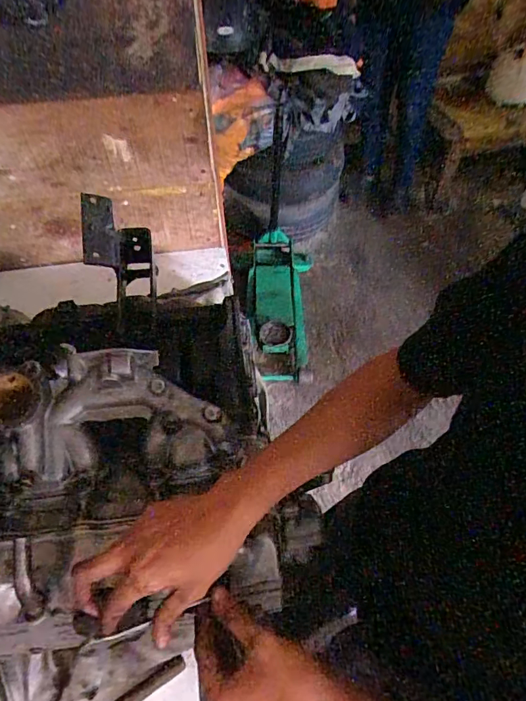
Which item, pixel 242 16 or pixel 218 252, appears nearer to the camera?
pixel 218 252

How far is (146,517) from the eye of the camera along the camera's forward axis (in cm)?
38.0

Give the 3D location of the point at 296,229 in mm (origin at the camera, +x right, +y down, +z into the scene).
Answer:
(142, -507, 1885)

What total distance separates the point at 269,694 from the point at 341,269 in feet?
5.955

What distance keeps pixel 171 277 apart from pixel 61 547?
66.0 centimetres

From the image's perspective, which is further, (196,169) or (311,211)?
(311,211)

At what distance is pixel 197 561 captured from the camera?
361 millimetres

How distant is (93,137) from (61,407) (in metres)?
0.542

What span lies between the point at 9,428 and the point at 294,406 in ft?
3.911

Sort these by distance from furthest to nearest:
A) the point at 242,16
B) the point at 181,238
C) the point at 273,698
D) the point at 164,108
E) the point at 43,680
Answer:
the point at 242,16
the point at 181,238
the point at 164,108
the point at 43,680
the point at 273,698

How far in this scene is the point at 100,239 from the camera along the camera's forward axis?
25.93 inches

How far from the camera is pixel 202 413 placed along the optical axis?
46.4cm

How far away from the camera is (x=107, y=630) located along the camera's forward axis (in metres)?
0.365

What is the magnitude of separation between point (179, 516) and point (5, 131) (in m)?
0.716

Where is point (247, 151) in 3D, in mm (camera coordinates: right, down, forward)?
(-55, -704, 1595)

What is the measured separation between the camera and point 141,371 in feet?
1.553

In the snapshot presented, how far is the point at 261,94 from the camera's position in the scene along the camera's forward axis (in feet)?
5.153

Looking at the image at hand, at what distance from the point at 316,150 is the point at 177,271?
1047 mm

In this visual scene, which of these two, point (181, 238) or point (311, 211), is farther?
point (311, 211)

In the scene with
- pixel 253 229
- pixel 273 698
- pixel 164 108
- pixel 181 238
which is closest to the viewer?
pixel 273 698

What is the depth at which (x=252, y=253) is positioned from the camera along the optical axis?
1783 mm

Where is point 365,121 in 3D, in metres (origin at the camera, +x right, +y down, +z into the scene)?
(0.421, -0.936, 1.846)

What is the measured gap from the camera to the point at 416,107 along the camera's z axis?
1941mm
